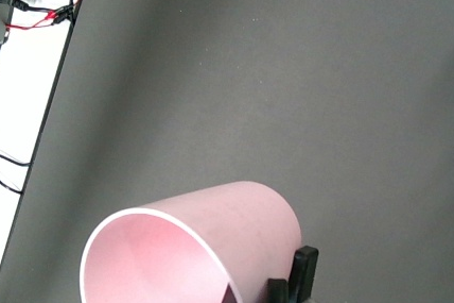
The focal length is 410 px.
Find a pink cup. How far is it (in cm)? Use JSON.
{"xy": [160, 261], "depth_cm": 20.7}
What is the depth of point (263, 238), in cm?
16.9
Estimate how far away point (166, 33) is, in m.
0.575
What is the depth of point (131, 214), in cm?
16.5
